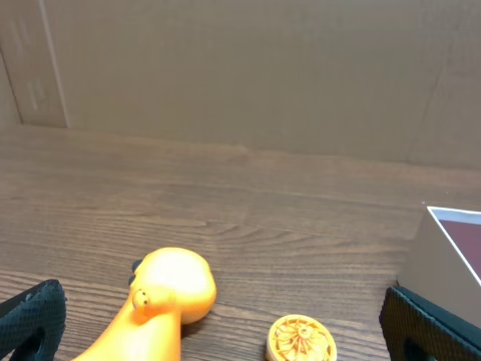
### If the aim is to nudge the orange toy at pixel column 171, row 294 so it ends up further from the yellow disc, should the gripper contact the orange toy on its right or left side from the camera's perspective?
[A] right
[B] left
[A] right

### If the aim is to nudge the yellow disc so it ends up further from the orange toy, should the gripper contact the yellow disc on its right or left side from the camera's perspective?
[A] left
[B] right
[A] left

